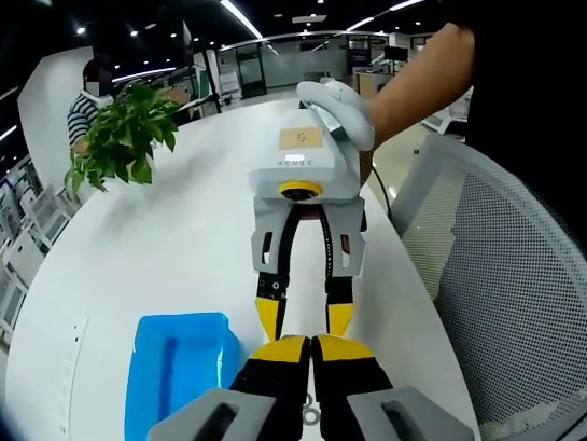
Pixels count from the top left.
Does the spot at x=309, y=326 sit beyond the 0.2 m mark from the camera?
yes
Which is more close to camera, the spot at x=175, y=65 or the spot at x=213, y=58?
spot at x=175, y=65
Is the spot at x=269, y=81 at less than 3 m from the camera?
no
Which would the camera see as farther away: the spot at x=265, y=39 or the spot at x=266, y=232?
spot at x=265, y=39
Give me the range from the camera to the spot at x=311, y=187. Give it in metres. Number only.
0.13
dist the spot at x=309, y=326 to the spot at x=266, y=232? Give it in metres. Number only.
0.13
